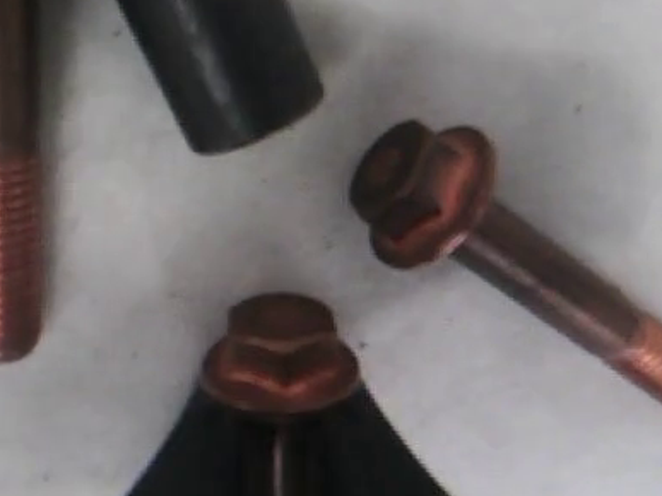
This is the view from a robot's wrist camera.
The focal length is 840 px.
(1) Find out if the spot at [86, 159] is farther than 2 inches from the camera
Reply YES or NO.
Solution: YES
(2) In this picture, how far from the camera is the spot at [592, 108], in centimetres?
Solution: 12.7 centimetres
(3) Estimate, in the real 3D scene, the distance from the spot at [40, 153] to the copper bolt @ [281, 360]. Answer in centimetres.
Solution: 4.1 centimetres
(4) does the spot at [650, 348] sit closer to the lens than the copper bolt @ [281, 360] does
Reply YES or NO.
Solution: NO
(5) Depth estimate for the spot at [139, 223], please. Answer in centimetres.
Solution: 11.8 centimetres
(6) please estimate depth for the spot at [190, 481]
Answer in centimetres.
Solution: 8.7 centimetres
